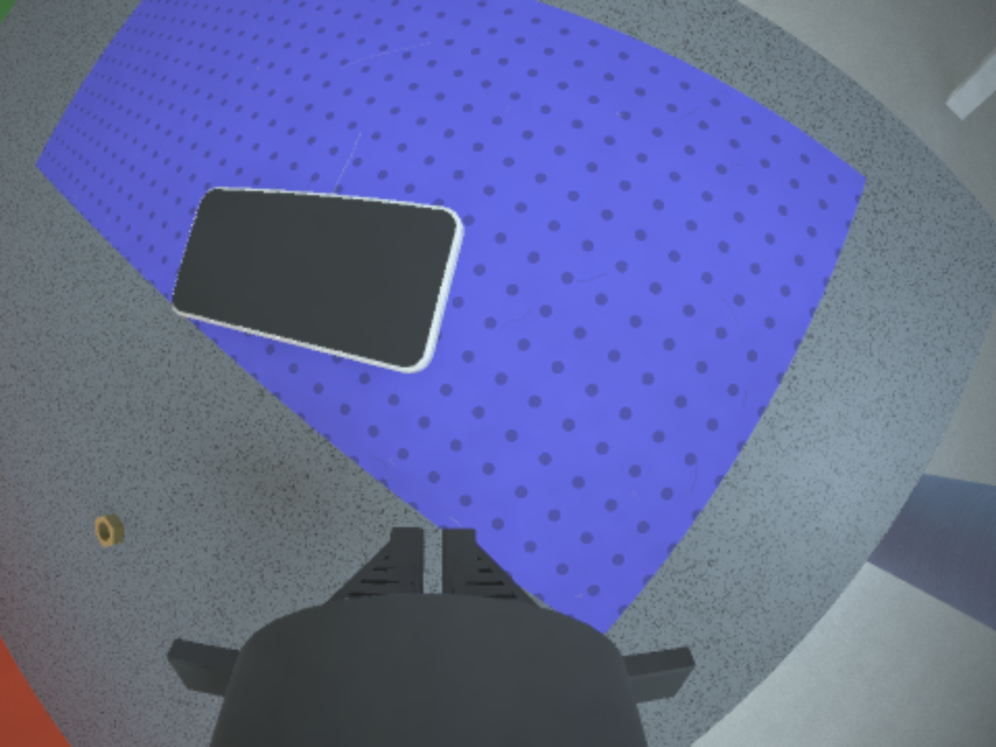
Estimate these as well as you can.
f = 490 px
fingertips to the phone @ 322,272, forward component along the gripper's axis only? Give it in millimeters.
126 mm
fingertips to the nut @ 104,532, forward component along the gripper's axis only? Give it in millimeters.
97 mm
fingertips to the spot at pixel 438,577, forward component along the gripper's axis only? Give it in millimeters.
56 mm
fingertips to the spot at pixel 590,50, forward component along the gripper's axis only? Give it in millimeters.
158 mm
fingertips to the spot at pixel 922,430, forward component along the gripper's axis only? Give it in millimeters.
33 mm
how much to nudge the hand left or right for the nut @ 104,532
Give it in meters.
left: 0.214 m
